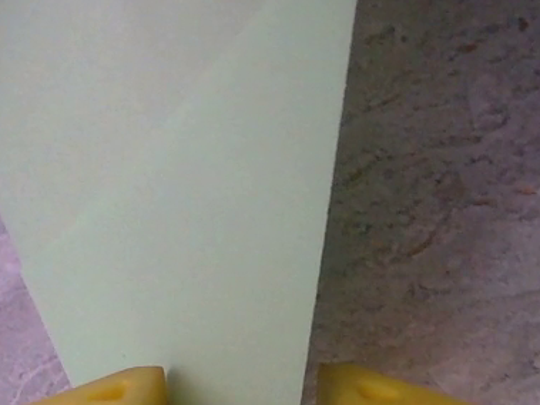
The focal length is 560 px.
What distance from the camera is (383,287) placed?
10.2 centimetres

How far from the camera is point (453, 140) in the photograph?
0.099 meters

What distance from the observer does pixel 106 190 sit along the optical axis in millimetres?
109

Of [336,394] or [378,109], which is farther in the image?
[378,109]

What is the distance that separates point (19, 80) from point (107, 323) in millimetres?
55

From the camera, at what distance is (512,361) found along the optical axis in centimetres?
9.7

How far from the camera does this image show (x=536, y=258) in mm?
96

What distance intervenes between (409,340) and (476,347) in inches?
0.43

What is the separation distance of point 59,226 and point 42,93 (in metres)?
0.028

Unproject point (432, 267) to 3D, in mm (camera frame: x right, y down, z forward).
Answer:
(28, 11, 100)

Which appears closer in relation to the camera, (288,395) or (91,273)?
(288,395)

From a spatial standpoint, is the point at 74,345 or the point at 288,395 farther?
the point at 74,345

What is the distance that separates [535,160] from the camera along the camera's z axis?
0.316 feet

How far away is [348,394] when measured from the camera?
80 millimetres

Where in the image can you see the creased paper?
(180, 129)

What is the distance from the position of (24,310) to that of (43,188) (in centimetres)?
2.7

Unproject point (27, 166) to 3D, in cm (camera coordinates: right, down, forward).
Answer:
(-5.2, -0.8, 11.7)

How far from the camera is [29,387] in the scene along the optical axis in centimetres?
11.9
